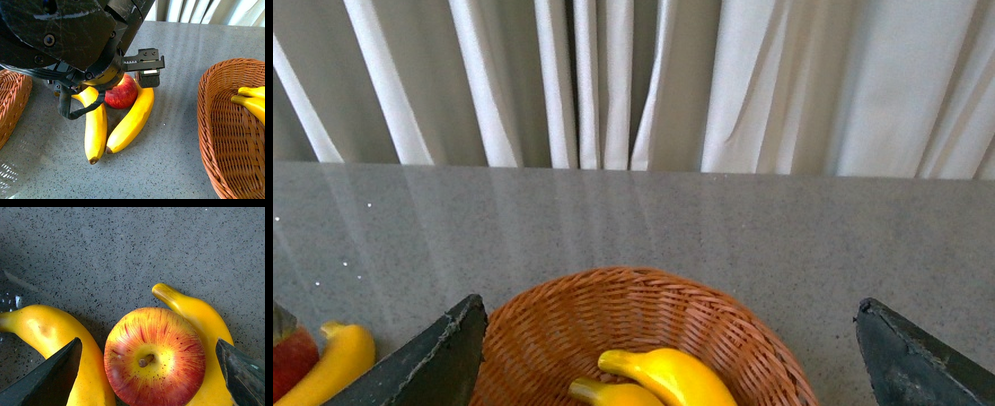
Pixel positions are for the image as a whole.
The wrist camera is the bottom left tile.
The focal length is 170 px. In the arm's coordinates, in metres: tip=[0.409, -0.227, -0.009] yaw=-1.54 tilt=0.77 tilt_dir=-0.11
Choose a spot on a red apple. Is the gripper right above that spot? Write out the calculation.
Red apple: at (155, 356)
Where the gripper would land: (146, 343)
Gap right in the image: about 0.009 m
Gap up in the image: about -0.008 m
Image right, in the arm's axes = (cos(yaw), sin(yaw)) = (cos(-1.54), sin(-1.54)) = (0.031, -1.000)
Image up, in the arm's axes = (-sin(yaw), cos(yaw)) = (1.000, 0.031)
Move = gap right * image right + gap up * image up = 0.009 * (0.031, -1.000) + (-0.008) * (1.000, 0.031) = (-0.008, -0.009) m
Goal = tip + move = (0.409, -0.227) + (-0.008, -0.009) = (0.401, -0.236) m
Length of the move = sqrt((-0.008)^2 + (-0.009)^2) = 0.012 m
Lined up (within 0.02 m)? 0.012 < 0.02, so yes
